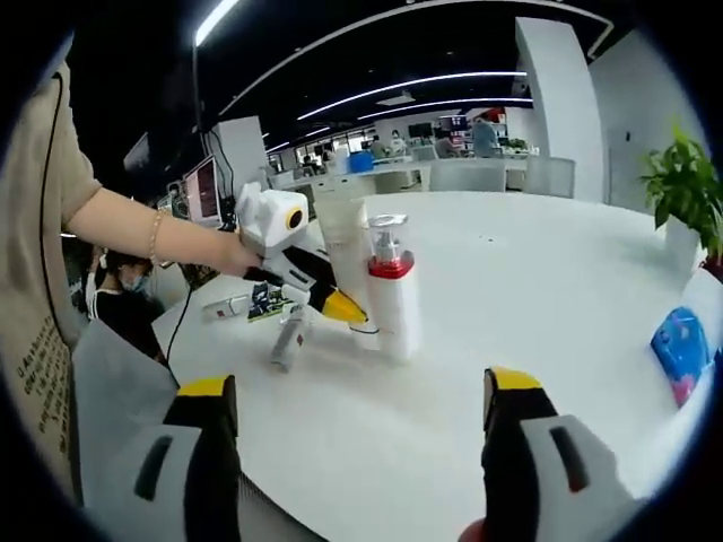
- For this image, is the surface at (419, 141) less than 2000 millimetres away from the camera? Write 1 for yes and 0 for no.
- 0
- For this image, is the surface at (289, 337) less than 620 millimetres away from the camera? Write 1 for yes and 0 for no.
- 1
- For this image, is the surface at (252, 189) less than 540 millimetres away from the camera? Write 1 for yes and 0 for no.
- 1
- For this image, is the surface at (338, 330) less than 700 millimetres away from the camera? Write 1 for yes and 0 for no.
- 1
